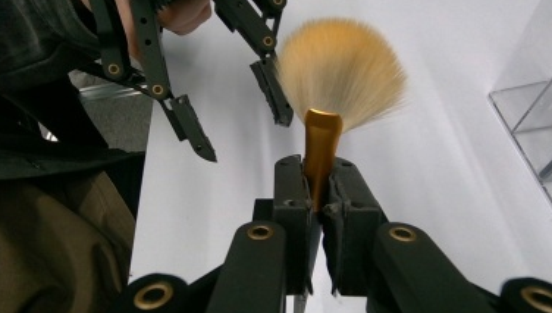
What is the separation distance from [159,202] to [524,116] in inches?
11.34

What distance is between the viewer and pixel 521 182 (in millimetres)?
220

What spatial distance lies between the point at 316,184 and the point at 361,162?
16.8 cm

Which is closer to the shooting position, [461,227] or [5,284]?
[461,227]

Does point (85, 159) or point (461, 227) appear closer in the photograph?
point (461, 227)

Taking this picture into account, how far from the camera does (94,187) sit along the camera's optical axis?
39.6cm

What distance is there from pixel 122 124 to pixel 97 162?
858mm

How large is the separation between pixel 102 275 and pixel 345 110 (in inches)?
14.01

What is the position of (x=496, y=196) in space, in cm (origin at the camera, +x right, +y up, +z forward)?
(15.4, -2.8, 21.9)

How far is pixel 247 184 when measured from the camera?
26.3 centimetres

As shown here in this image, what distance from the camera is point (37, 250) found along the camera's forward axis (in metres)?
0.325

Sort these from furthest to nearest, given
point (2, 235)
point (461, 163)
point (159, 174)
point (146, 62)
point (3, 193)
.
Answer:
point (3, 193), point (2, 235), point (159, 174), point (461, 163), point (146, 62)

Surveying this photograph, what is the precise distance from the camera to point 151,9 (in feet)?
0.546

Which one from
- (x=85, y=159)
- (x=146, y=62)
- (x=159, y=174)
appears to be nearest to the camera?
(x=146, y=62)

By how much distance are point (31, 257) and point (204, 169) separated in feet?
0.669

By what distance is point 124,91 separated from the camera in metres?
1.255

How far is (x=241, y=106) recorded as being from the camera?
308 millimetres

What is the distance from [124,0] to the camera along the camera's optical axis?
16.9 cm

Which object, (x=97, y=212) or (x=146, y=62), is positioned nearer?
(x=146, y=62)

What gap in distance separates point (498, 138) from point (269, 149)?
0.589 ft

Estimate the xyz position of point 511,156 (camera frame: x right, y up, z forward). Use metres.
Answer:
(0.174, 0.000, 0.231)

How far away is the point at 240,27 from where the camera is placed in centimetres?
17.7

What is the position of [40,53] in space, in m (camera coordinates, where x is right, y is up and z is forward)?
(-0.231, 0.101, 0.314)
